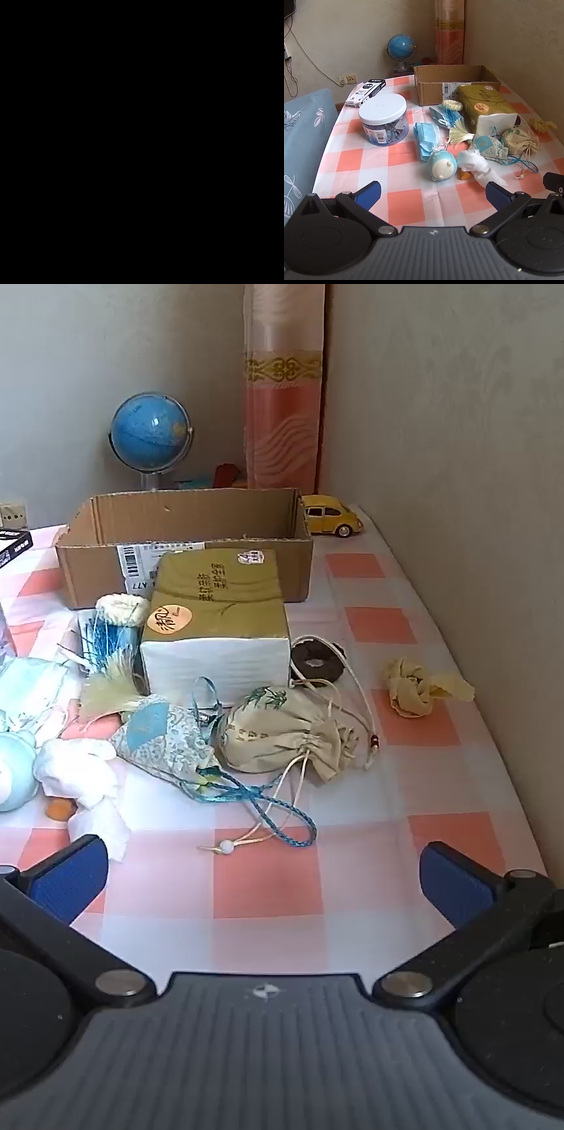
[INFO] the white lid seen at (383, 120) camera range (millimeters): 277
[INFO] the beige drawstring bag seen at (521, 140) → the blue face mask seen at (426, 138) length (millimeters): 190
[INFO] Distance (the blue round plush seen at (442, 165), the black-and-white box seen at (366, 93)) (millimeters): 361
